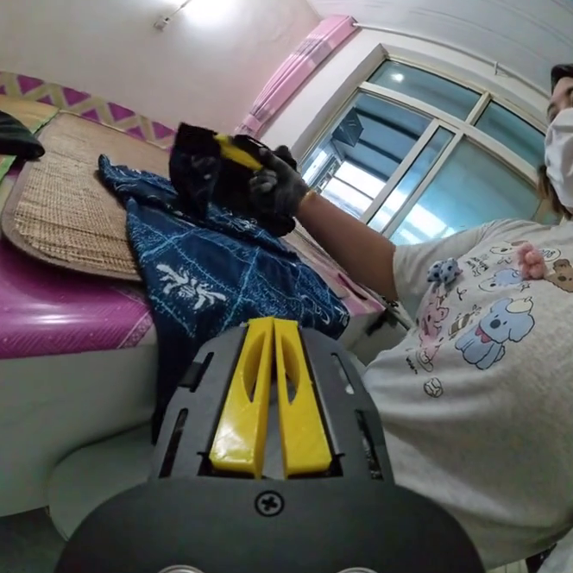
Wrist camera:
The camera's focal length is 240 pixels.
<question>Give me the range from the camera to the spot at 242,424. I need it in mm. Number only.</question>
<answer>66</answer>
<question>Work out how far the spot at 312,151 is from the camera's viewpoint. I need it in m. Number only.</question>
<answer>2.29</answer>
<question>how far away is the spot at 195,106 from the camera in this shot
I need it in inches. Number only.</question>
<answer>80</answer>
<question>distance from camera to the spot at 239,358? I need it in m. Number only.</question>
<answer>0.09</answer>
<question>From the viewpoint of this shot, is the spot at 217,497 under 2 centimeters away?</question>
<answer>no</answer>
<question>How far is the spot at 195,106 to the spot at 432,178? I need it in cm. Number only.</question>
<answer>232</answer>
